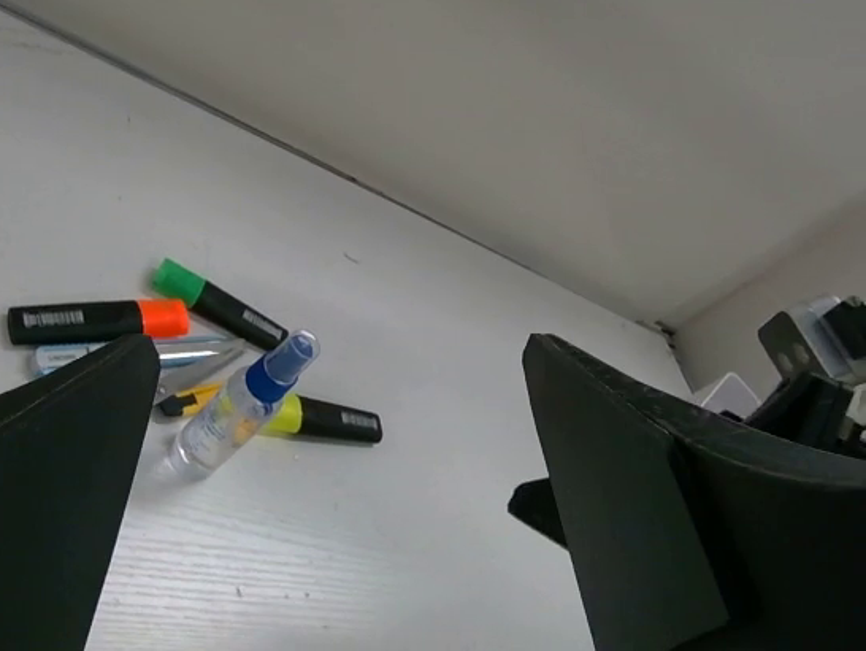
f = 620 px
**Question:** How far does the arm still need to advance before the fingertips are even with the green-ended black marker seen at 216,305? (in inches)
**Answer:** 7.0

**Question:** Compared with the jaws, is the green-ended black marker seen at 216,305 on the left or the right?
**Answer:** left

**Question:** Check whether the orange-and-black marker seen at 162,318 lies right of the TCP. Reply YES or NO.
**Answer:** NO

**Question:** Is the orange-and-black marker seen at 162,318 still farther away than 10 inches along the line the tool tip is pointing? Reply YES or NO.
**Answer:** NO

